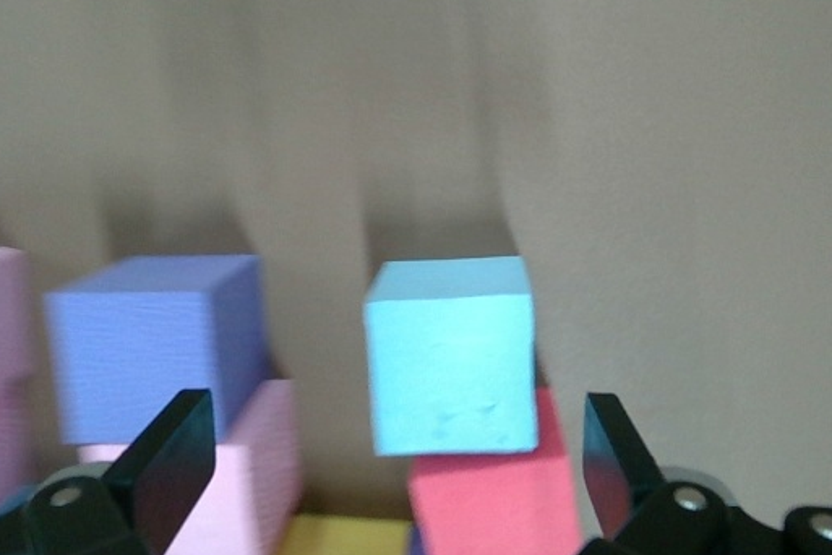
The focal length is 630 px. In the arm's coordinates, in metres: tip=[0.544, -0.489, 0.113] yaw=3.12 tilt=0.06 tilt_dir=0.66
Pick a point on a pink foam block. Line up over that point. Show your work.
Pink foam block: at (492, 511)
Going straight down, the gripper lands at: (418, 339)
Offset right in the picture ≈ 0.026 m
Offset up in the picture ≈ -0.065 m
Picture right, in the arm's axes = (cos(yaw), sin(yaw)) = (cos(3.12), sin(3.12)) = (-1.000, 0.022)
Picture up, in the arm's axes = (-sin(yaw), cos(yaw)) = (-0.022, -1.000)
Move = offset right × picture right + offset up × picture up = 0.026 × (-1.000, 0.022) + (-0.065) × (-0.022, -1.000) = (-0.025, 0.066) m
Target = tip + move = (0.544, -0.489) + (-0.025, 0.066) = (0.519, -0.423) m
Distance to move = √((-0.025)² + 0.066²) = 0.071 m
Lined up to begin with (within 0.02 m)? 0.071 ≥ 0.02, so no
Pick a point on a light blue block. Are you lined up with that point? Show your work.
Light blue block: at (450, 322)
Going straight down, the gripper lands at: (418, 339)
Offset right in the picture ≈ 0.012 m
Offset up in the picture ≈ 0.006 m
Picture right, in the arm's axes = (cos(yaw), sin(yaw)) = (cos(3.12), sin(3.12)) = (-1.000, 0.022)
Picture up, in the arm's axes = (-sin(yaw), cos(yaw)) = (-0.022, -1.000)
Move = offset right × picture right + offset up × picture up = 0.012 × (-1.000, 0.022) + 0.006 × (-0.022, -1.000) = (-0.012, -0.006) m
Target = tip + move = (0.544, -0.489) + (-0.012, -0.006) = (0.532, -0.495) m
Distance to move = √((-0.012)² + (-0.006)²) = 0.013 m
Lined up (within 0.02 m)? 0.013 < 0.02, so yes
